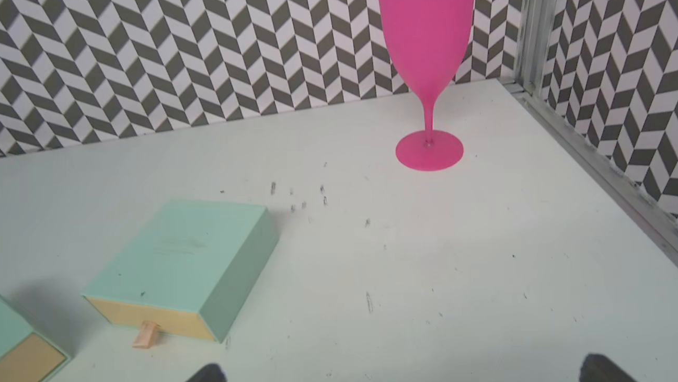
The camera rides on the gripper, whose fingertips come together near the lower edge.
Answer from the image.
How far is it, along the gripper's heading, from the fingertips to the back box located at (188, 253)? Measure in millimeters. Roughly is fine.
Answer:
Approx. 151 millimeters
If the gripper were to line up with the pink goblet, would it shift left or right?
Answer:
Right
Tell me the along-axis distance from the gripper's tips to the pink goblet. Measure in millimeters. Roughly is fine.
Answer:
Approx. 251 millimeters
In the picture from the camera on the wrist, what's the up/down difference between the pink goblet and the gripper's direction line? Measure in millimeters. Roughly is fine.
Answer:
Up: 52 millimeters
